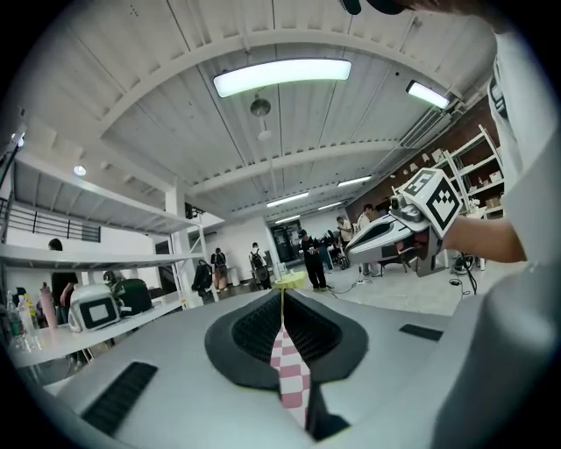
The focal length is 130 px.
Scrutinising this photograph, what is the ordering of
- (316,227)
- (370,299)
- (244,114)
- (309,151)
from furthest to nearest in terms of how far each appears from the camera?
(316,227)
(309,151)
(370,299)
(244,114)

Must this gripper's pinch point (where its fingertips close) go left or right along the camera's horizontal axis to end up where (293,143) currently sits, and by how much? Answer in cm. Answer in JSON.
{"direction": "right", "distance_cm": 21.9}

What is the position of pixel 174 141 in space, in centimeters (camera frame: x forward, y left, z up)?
(134.2, 142.8, 109.9)

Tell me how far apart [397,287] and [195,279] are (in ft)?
10.169

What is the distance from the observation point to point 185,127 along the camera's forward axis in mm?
1230

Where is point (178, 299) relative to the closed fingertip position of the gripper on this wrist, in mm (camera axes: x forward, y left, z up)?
(876, 993, -689)

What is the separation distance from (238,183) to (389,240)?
3092mm

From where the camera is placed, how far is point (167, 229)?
1454mm

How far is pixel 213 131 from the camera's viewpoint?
145.2 centimetres

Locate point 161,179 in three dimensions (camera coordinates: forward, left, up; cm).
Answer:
(156.7, 180.9, 66.2)

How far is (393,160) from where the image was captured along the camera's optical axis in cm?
348.2

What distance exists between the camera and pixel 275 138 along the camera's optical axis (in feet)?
6.468

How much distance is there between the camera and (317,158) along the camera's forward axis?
2472mm

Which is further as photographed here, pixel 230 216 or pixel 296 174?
pixel 230 216

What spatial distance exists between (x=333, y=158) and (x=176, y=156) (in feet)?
10.420

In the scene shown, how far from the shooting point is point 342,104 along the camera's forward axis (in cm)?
148.4

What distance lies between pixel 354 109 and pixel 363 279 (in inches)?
132.32

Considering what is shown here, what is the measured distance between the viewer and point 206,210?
3.154 meters

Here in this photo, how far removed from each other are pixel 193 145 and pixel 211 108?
2.105 feet

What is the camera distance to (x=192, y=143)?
1.501m

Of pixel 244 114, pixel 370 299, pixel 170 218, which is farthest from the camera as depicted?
pixel 370 299

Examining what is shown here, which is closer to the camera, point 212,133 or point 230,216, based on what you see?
point 212,133

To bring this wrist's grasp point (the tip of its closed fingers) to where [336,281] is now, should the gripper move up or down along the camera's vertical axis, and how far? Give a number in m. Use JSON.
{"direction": "down", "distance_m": 1.462}

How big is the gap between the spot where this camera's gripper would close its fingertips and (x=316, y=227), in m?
5.197

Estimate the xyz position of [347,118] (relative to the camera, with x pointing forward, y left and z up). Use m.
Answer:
(1.770, -1.137, 1.768)

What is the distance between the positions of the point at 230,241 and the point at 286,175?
10.655 ft

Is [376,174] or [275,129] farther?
[376,174]
